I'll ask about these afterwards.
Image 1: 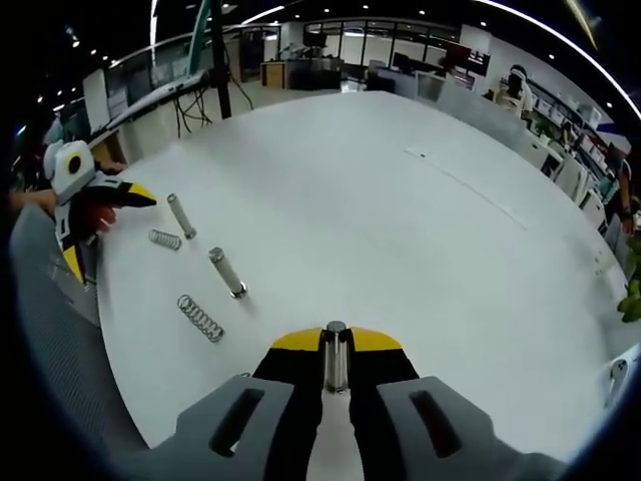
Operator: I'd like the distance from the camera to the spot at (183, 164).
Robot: about 33 centimetres
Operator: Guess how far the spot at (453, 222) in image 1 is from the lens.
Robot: about 25 centimetres
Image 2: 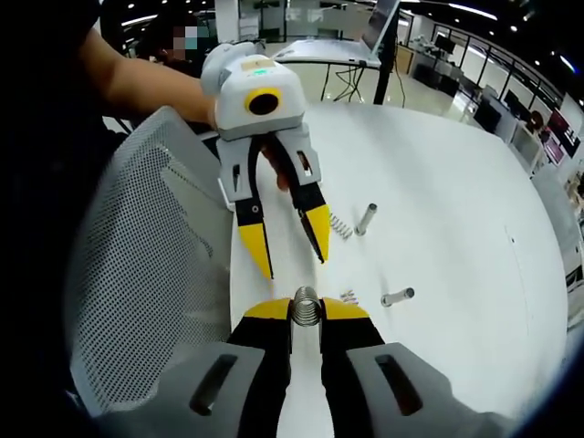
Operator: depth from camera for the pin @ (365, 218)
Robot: about 23 centimetres
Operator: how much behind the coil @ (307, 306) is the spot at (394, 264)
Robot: about 12 centimetres
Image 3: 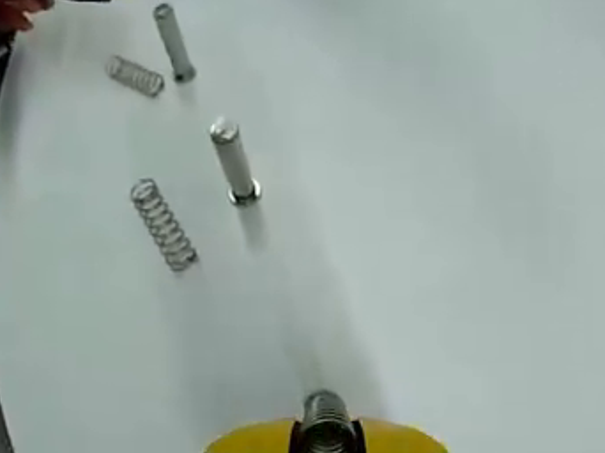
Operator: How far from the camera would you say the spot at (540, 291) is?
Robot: about 17 centimetres
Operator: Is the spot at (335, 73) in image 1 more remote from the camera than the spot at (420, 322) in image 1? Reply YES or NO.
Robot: YES
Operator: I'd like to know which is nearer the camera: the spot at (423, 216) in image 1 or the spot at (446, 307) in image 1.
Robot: the spot at (446, 307) in image 1
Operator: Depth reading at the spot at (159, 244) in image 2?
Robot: about 18 centimetres
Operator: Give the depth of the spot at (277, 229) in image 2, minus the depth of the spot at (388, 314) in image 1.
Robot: 9 centimetres
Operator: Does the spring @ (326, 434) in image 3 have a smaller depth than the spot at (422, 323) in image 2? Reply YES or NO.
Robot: YES
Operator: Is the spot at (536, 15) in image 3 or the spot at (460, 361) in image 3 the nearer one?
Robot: the spot at (460, 361) in image 3
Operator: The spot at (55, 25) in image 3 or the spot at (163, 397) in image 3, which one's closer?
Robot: the spot at (163, 397) in image 3
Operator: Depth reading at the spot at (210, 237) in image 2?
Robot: about 29 centimetres
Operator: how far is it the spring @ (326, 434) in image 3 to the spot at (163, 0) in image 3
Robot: about 34 centimetres
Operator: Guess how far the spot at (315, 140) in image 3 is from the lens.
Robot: about 20 centimetres
